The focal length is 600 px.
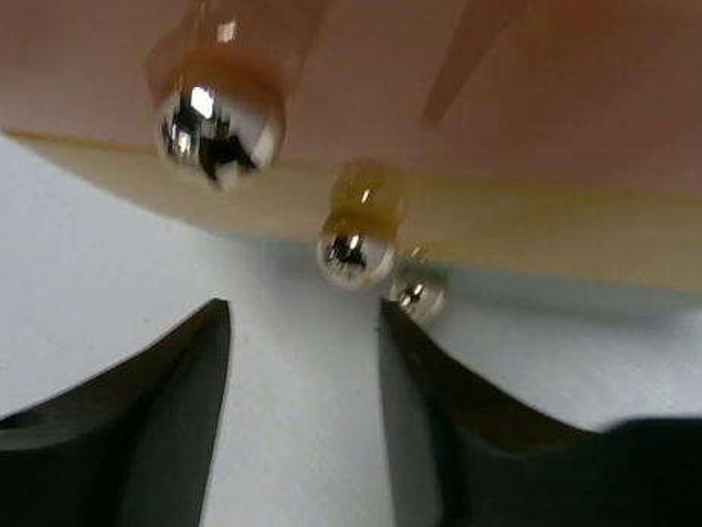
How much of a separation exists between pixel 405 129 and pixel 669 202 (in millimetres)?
63

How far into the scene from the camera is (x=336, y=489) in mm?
293

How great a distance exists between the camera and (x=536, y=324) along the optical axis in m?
0.278

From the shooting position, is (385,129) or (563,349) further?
(563,349)

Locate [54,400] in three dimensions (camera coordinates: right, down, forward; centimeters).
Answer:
(-4.3, 2.0, 8.5)

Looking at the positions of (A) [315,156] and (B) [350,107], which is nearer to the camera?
(B) [350,107]

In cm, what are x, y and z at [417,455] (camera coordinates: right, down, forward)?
(1.0, 3.0, 9.4)

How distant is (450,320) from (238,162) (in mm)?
202

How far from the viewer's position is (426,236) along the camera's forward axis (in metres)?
0.192

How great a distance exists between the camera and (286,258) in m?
0.330

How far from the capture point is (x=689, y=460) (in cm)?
3.3

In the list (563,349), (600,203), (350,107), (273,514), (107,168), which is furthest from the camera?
(273,514)

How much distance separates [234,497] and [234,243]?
0.450 feet

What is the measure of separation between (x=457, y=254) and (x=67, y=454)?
0.165 metres

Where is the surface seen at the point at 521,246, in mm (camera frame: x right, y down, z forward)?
(53, -5, 187)

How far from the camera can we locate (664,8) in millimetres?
78

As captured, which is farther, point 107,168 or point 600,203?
point 107,168

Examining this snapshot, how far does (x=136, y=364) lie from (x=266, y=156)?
4.3 centimetres

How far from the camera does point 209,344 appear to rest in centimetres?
12.6

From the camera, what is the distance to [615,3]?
0.259 feet

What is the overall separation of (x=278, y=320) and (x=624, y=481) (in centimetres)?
29.2

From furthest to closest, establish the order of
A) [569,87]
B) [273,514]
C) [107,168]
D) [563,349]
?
[273,514] > [563,349] > [107,168] > [569,87]

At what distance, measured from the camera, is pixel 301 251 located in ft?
1.076
